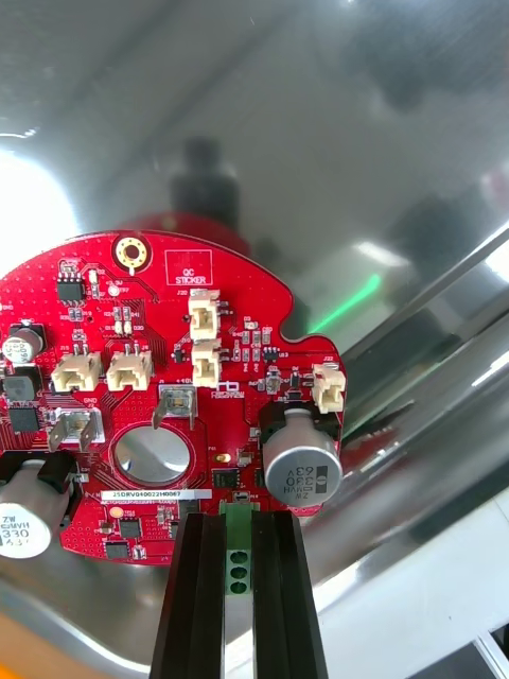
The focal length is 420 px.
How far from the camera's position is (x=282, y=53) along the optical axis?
0.369 ft

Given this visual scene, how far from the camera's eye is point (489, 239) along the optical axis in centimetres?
13.4

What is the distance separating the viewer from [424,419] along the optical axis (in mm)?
151

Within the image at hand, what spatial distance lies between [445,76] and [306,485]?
0.118 meters

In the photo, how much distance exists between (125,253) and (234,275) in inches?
0.96

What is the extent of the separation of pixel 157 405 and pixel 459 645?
20.6 cm

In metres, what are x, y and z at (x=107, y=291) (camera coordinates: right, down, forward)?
(-0.031, -0.009, 0.094)

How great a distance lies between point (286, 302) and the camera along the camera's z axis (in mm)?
97

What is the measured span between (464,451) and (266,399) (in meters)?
0.096

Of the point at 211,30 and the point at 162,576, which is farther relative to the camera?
the point at 162,576

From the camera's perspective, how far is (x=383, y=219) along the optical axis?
0.422 ft

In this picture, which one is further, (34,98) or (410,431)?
(410,431)

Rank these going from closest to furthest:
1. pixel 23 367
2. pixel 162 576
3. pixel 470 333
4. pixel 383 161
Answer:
pixel 23 367 < pixel 383 161 < pixel 470 333 < pixel 162 576

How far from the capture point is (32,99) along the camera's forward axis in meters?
0.111

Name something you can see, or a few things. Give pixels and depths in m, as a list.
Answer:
- round red circuit board (159, 383): 0.102 m
- metal tray (349, 128): 0.120 m

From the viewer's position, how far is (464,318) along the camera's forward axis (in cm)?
14.1

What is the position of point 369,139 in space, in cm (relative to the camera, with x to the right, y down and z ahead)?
(3.7, -5.5, 12.1)

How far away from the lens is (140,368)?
0.094 meters
